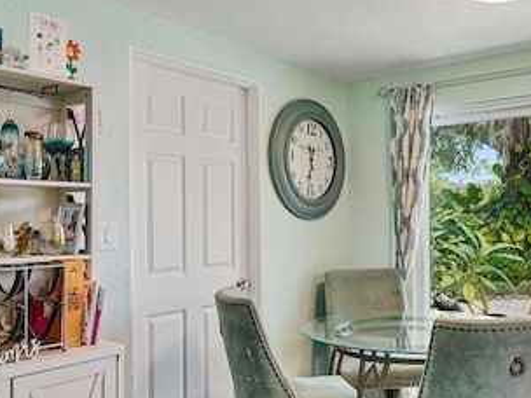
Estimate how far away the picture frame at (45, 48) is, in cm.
209.8
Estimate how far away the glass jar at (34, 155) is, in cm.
204.1
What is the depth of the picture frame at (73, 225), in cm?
209.6
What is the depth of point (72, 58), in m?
2.215
